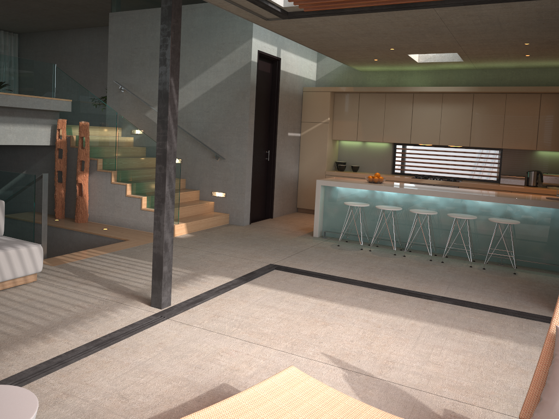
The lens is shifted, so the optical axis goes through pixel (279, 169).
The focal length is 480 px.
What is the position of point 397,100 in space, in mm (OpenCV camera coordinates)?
(2239, -1307, 9139)

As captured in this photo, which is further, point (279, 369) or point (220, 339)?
point (220, 339)

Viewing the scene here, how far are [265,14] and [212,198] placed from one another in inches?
149

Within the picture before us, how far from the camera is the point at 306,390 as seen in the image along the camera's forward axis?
245cm

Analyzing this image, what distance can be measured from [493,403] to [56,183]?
23.4 ft

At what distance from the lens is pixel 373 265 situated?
19.6ft

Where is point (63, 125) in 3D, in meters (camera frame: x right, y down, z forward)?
(-3.52, -0.71, 7.87)

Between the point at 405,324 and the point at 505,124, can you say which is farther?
the point at 505,124

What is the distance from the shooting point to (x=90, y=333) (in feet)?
11.8

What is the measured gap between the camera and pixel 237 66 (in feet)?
26.6

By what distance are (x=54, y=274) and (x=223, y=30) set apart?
4924 millimetres

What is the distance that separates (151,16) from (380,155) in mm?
5159

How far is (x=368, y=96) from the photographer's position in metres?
9.40

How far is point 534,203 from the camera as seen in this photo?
20.1ft

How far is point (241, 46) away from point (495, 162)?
200 inches

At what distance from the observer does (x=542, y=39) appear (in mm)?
6176

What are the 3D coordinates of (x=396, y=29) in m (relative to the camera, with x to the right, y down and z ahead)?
(1.47, -1.75, 6.05)

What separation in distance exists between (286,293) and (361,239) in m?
2.30

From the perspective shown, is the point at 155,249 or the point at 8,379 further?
the point at 155,249

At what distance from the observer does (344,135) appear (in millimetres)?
9663

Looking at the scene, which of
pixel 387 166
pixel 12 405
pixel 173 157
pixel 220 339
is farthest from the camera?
pixel 387 166

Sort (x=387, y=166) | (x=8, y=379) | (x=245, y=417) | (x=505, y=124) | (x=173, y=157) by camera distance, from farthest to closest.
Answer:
(x=387, y=166) > (x=505, y=124) > (x=173, y=157) > (x=8, y=379) > (x=245, y=417)

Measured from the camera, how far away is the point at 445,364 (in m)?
3.43
